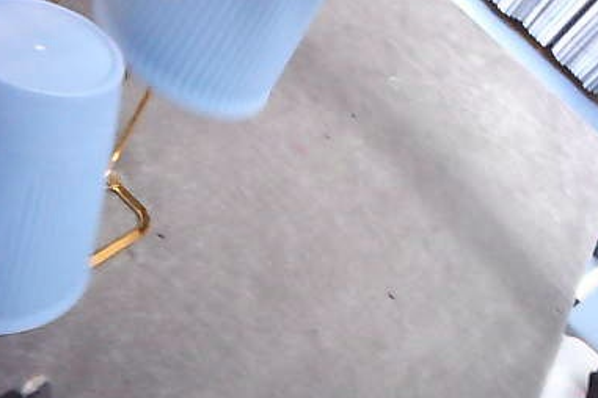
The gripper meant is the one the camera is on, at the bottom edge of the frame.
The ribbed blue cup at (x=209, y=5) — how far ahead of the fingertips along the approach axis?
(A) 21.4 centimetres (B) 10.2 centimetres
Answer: B
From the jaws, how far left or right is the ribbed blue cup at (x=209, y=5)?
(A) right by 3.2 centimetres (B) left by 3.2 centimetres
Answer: B
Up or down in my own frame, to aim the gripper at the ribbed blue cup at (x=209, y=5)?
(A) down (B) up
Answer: B
